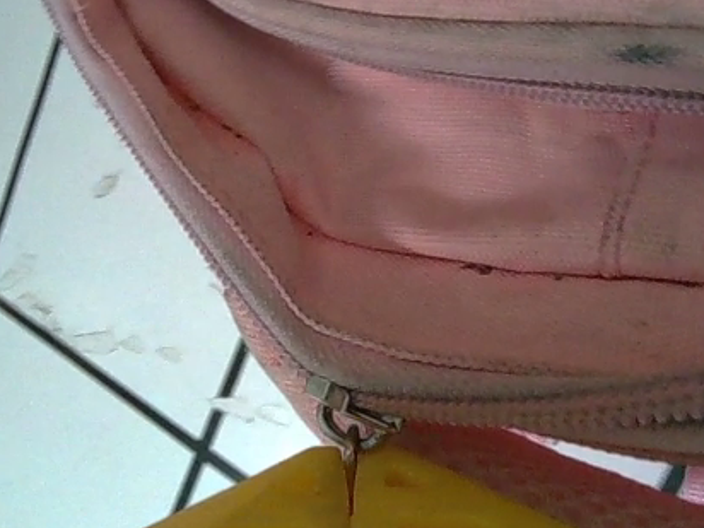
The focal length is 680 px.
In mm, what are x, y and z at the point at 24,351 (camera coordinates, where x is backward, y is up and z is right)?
(-210, -27, -103)

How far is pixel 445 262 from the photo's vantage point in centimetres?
11.4

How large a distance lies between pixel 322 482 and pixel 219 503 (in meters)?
0.012

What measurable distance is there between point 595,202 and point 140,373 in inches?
5.30

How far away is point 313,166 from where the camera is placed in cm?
12.4

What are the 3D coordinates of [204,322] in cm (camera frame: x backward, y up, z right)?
(-18.1, -1.5, -4.0)

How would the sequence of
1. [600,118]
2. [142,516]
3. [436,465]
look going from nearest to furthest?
[436,465], [600,118], [142,516]

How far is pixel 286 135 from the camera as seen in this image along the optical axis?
0.125m

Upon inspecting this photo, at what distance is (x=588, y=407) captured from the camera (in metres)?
0.095

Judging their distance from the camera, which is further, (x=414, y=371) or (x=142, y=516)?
(x=142, y=516)

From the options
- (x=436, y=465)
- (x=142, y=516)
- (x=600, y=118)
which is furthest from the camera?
(x=142, y=516)

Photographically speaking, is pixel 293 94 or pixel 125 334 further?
pixel 125 334

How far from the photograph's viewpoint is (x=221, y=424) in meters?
0.180

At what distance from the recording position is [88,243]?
0.198 m

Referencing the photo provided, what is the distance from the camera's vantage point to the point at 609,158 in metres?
0.109

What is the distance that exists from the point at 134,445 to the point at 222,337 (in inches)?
1.76

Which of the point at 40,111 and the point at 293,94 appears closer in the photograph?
the point at 293,94

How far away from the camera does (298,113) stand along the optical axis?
126 mm

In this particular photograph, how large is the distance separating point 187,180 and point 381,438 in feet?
0.159

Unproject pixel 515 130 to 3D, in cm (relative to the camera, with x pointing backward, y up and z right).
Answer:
(-11.4, 2.3, 2.8)

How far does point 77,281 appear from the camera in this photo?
20.0 centimetres

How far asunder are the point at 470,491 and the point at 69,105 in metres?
0.175
